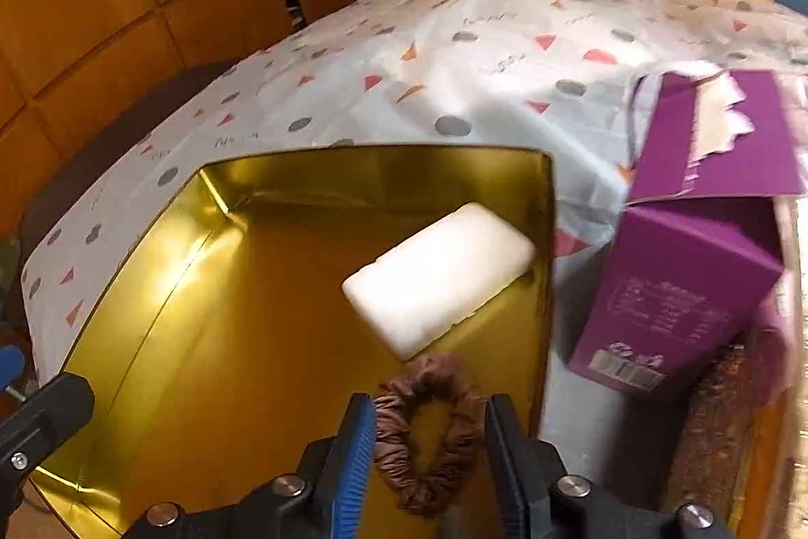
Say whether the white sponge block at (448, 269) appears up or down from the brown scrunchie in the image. Up.
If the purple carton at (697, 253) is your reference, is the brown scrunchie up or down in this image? Down.
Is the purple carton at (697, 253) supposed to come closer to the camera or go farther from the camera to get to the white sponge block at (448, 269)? Farther.
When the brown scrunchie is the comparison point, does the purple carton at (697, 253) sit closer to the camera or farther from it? Closer.
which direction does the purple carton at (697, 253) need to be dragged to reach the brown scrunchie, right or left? Left.
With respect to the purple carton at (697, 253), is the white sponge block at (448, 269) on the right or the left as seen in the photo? Left.
